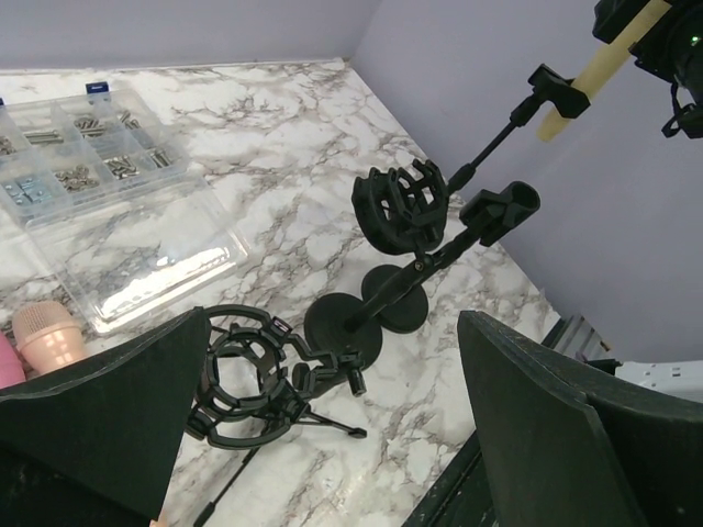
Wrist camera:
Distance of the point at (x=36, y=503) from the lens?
68 mm.

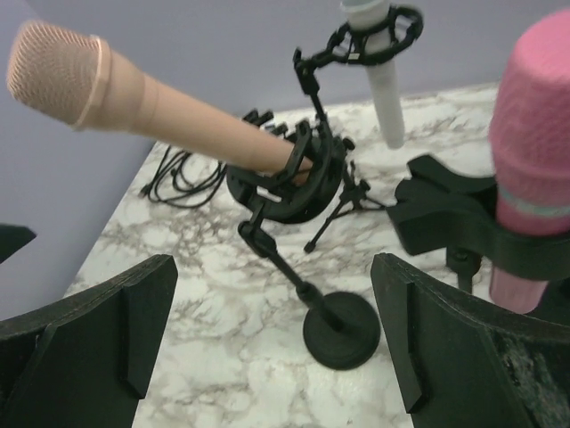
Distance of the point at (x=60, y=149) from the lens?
827 mm.

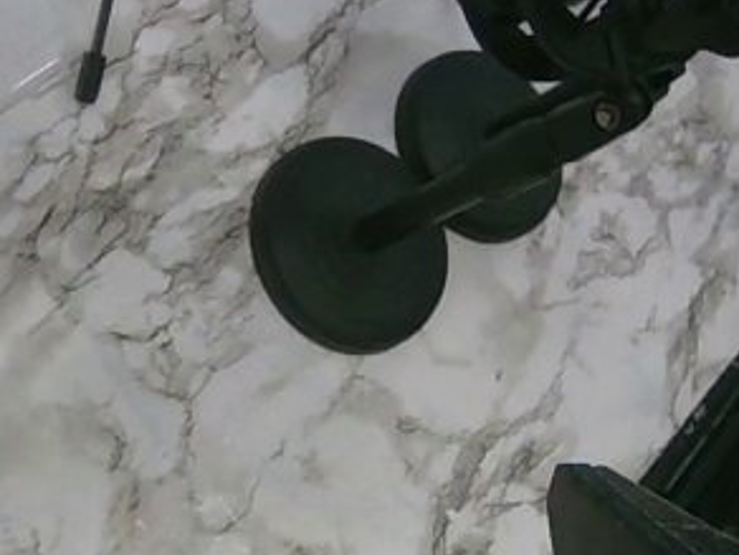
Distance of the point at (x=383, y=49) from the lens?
551 mm.

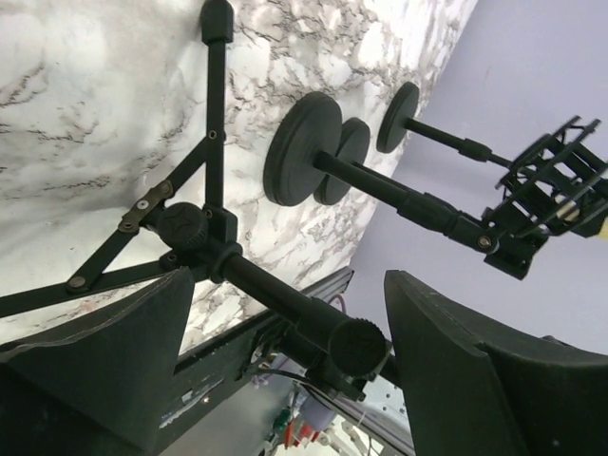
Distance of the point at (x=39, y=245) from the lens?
171 mm.

